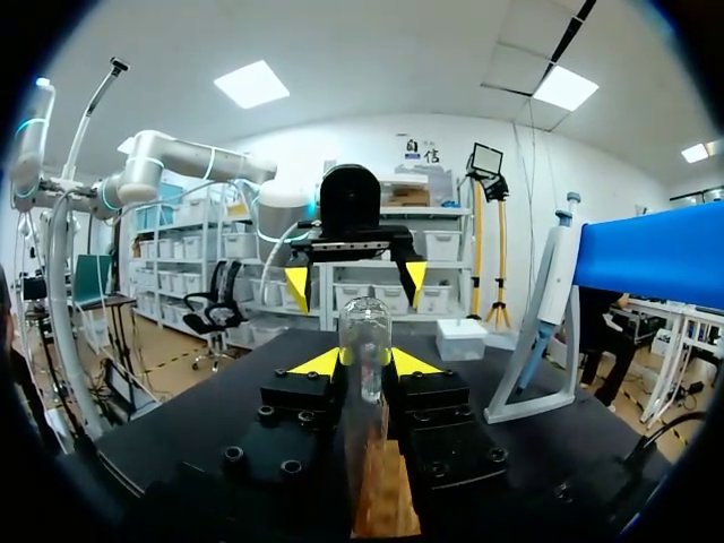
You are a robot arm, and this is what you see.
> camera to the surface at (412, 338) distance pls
64.5 cm.
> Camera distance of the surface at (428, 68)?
Depth: 152.5 cm.
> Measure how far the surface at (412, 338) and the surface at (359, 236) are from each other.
About 47.3 cm, straight-line.
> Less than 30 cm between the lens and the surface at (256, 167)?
no
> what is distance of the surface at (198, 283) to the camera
That's 211.6 cm.
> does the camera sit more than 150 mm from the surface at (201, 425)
yes
